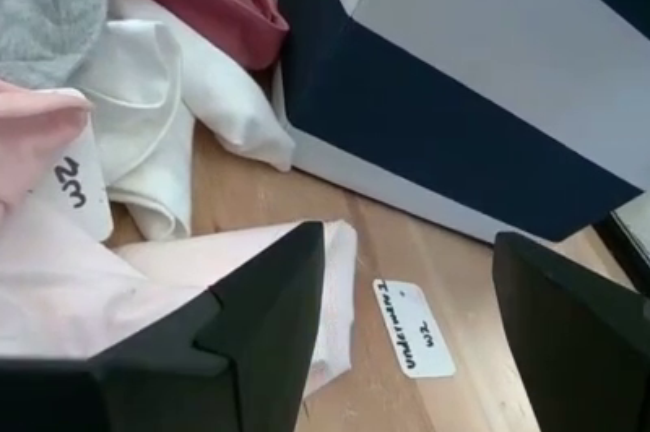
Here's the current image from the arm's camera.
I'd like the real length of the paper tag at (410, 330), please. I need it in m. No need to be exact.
0.05
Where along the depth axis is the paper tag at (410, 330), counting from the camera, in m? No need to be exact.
0.25
